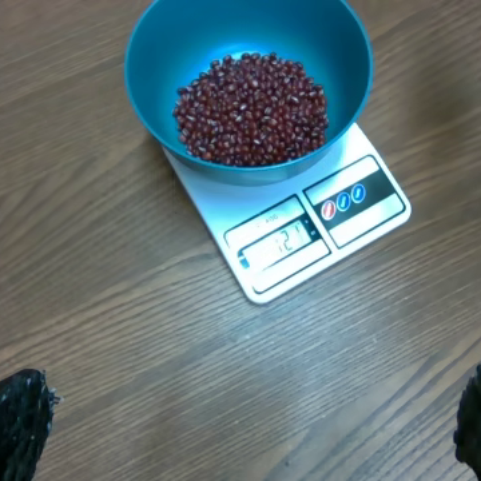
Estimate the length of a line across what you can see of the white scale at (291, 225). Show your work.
True size ≈ 15.2 cm
Edge pixels: (210, 231), (369, 141)
Size in the image = sqrt((369 - 210)^2 + (231 - 141)^2) = 183 px
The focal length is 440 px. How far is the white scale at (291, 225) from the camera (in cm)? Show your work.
Distance from the camera = focal length * true size / size in the image = 440 * 15.2 / 183 = 36.5 cm
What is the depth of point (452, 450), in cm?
31.4
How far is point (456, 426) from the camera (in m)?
0.32
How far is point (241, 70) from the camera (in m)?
0.35
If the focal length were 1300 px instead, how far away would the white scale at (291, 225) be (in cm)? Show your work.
Distance from the camera = focal length * true size / size in the image = 1300 * 15.2 / 183 = 108.0 cm
